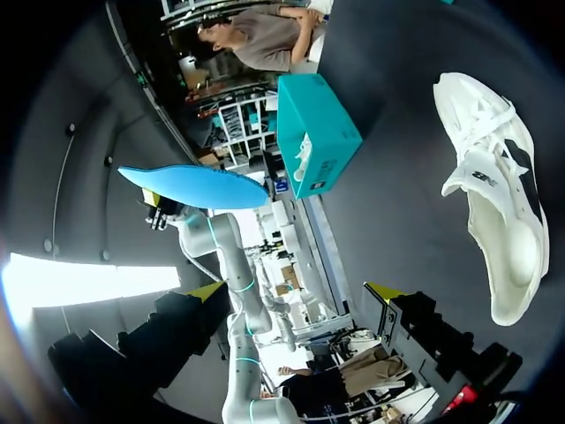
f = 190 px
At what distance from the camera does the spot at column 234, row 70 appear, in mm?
3937
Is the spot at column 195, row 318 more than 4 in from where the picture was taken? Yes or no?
No
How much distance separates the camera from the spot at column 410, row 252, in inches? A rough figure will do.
14
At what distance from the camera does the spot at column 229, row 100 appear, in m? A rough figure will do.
2.67
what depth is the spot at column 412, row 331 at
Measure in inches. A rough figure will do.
2
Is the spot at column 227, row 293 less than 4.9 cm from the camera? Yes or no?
No
